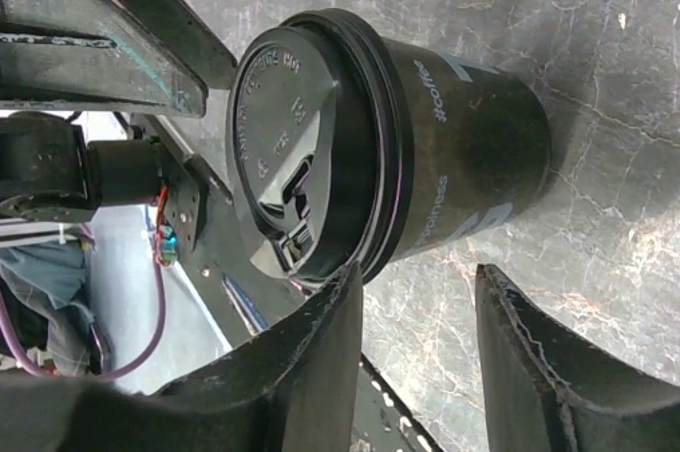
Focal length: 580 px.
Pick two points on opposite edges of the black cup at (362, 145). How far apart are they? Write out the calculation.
Actual span ≈ 12.0 cm
Endpoints: (228, 145), (549, 145)
Apparent span = 549 − 228 = 321 px
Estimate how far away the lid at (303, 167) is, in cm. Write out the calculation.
Actual span ≈ 7.3 cm
Endpoints: (303, 28), (303, 277)
Apparent span = 277 − 28 = 249 px
Distance from the camera = focal length × actual span ÷ apparent span = 580 × 7.3 ÷ 249 = 17.0 cm
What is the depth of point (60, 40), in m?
0.192
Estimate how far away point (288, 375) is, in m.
0.078
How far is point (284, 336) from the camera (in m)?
0.095
